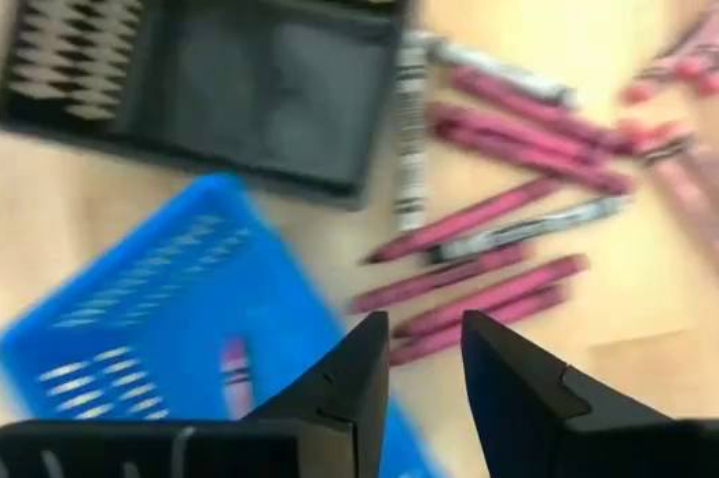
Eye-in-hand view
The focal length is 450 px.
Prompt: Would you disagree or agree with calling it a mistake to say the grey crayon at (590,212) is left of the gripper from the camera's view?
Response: agree

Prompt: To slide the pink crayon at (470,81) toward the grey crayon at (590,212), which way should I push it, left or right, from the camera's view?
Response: right

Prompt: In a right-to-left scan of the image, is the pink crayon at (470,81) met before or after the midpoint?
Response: before

